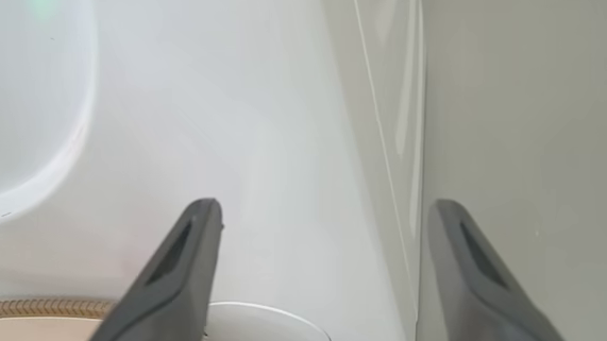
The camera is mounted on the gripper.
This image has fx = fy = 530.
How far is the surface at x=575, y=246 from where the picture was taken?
approx. 44.7 centimetres
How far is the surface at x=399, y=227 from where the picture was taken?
approx. 32.3 centimetres
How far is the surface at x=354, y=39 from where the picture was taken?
approx. 20.6 centimetres
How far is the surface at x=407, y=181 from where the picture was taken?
approx. 38.5 centimetres
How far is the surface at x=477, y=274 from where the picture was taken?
approx. 8.2 centimetres
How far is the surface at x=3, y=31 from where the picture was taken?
approx. 21.9 centimetres
